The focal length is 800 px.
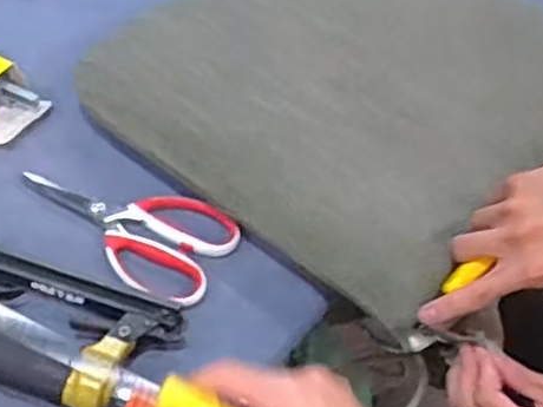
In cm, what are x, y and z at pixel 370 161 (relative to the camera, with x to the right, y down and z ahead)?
(8.2, -3.5, 67.1)

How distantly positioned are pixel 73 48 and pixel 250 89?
0.220 m

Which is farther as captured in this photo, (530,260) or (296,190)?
(296,190)

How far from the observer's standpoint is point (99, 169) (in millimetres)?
692

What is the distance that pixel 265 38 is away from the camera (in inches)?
29.30

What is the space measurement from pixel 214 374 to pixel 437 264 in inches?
9.06

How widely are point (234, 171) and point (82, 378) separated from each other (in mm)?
211

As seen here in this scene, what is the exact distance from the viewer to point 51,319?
22.53 inches

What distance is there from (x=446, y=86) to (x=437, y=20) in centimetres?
10.2

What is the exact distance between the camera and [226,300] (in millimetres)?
622

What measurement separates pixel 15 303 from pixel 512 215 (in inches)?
14.70

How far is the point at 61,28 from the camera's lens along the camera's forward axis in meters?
0.822

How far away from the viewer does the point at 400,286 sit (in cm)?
60.2

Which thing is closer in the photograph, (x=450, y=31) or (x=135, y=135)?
(x=135, y=135)

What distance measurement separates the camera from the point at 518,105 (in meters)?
0.753

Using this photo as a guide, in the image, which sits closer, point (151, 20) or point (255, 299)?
point (255, 299)

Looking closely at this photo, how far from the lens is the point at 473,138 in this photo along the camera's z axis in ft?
2.357

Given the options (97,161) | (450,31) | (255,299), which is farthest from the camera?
(450,31)

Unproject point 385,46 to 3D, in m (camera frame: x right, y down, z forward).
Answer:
(0.112, -0.154, 0.799)

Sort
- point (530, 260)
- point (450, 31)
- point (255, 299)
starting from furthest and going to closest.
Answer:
point (450, 31)
point (255, 299)
point (530, 260)

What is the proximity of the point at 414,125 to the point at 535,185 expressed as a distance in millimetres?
145

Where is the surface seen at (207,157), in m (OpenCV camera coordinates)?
(-0.053, -0.037, 0.651)

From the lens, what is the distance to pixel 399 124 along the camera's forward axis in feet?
2.320
